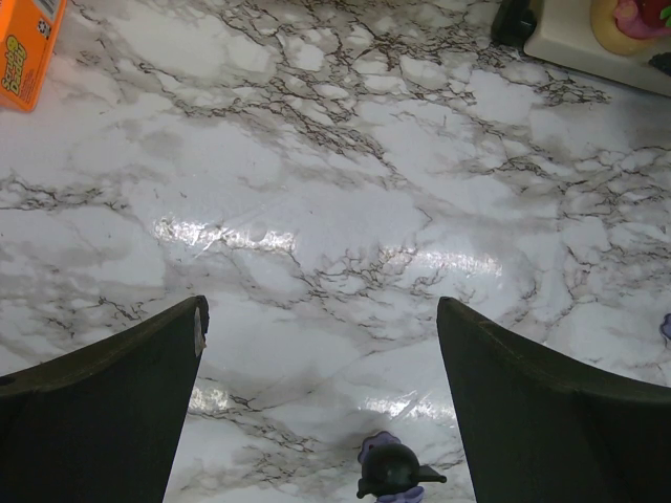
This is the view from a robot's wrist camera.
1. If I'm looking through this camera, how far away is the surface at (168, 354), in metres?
0.118 m
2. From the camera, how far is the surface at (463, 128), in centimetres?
32.6 cm
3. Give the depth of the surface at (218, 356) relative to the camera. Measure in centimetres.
28.7 cm
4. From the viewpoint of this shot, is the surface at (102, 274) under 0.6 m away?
Yes
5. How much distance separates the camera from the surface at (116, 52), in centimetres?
29.0 cm
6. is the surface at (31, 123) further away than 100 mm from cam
Yes
